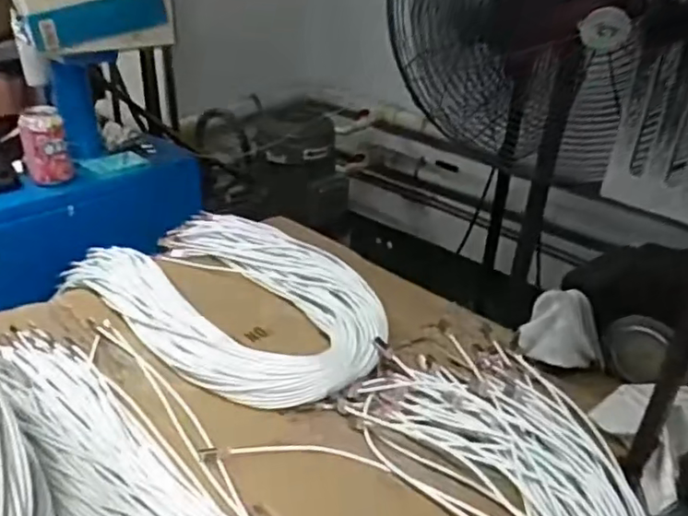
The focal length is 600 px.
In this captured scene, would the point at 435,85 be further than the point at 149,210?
Yes

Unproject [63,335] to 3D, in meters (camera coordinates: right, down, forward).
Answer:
(-0.314, 0.087, 0.666)

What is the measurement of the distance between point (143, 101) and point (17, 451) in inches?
51.99

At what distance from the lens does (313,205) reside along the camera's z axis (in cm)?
163.9

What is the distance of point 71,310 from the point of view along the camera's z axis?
71.8cm

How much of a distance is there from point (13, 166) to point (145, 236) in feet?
0.779

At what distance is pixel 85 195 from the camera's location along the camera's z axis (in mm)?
967

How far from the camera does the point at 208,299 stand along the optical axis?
769 millimetres

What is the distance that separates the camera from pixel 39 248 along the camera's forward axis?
0.932m

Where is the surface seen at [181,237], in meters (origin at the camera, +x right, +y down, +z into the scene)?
(-0.239, -0.030, 0.875)

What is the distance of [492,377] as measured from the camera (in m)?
0.623

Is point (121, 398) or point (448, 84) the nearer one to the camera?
point (121, 398)

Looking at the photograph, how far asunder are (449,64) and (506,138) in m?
0.277

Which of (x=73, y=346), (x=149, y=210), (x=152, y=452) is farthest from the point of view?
(x=149, y=210)

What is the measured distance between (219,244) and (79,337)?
237mm

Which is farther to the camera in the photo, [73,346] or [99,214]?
[99,214]

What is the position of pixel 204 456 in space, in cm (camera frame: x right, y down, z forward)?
(-12.2, 17.3, 52.1)

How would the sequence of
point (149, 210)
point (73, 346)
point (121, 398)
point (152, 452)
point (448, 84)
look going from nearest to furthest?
point (152, 452)
point (121, 398)
point (73, 346)
point (149, 210)
point (448, 84)

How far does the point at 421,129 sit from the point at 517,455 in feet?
6.796

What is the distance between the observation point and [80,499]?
460mm

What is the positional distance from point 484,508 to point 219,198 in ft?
4.632

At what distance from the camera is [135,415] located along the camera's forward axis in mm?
558

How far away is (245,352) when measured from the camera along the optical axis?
61.7 centimetres
